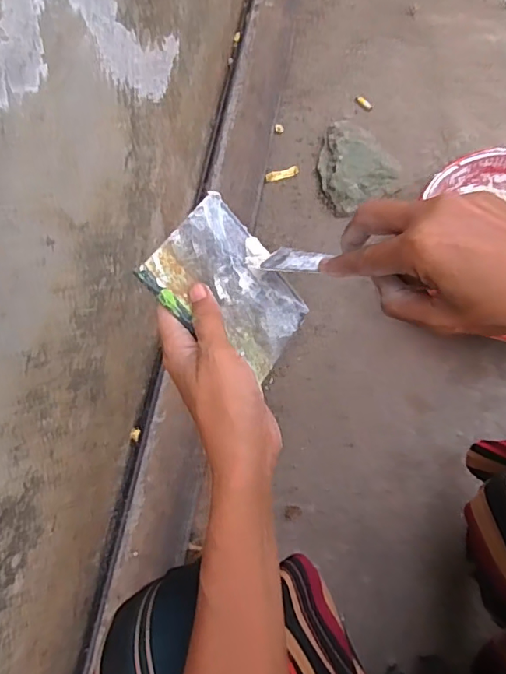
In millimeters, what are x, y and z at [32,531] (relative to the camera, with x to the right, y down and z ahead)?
(-166, 146, 388)

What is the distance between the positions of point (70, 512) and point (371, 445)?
38.0cm

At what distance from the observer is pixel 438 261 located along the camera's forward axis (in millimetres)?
255

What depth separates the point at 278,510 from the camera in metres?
0.651

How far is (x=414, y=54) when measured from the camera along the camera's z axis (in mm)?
867

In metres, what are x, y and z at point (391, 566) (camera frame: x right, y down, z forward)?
(0.169, 0.282, 0.632)

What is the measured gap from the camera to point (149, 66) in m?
0.454

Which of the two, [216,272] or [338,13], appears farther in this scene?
[338,13]

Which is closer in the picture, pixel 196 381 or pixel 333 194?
pixel 196 381

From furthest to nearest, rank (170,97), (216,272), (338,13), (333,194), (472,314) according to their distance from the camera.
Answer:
(338,13)
(333,194)
(170,97)
(216,272)
(472,314)

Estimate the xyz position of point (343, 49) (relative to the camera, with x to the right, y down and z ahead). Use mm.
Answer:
(153, -485, 871)

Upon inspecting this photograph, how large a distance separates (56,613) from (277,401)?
1.112 ft

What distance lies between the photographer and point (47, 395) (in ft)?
1.230

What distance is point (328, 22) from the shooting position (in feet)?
2.901

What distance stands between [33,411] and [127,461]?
26.5 centimetres

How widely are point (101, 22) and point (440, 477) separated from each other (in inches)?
23.76

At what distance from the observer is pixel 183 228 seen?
34.6 cm

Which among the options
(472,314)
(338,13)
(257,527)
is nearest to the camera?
(472,314)

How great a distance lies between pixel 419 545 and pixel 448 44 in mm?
792

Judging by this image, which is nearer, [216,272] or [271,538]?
[271,538]

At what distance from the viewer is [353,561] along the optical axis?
2.097ft

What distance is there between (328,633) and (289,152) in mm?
650

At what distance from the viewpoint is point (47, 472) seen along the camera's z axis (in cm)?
39.8
